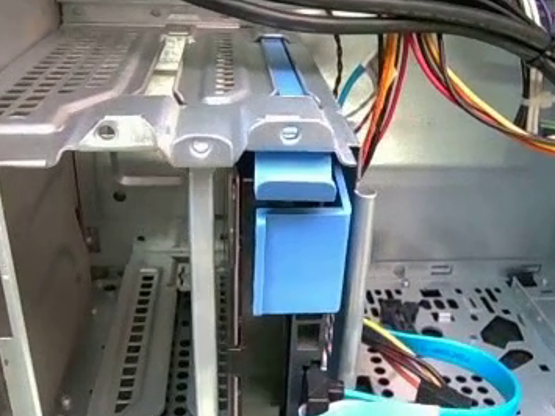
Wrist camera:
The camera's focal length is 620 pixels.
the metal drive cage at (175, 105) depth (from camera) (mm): 150
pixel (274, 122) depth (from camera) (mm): 124
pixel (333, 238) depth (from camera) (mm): 138
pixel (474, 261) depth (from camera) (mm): 332
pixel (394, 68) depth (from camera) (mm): 206
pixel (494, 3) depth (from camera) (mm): 198
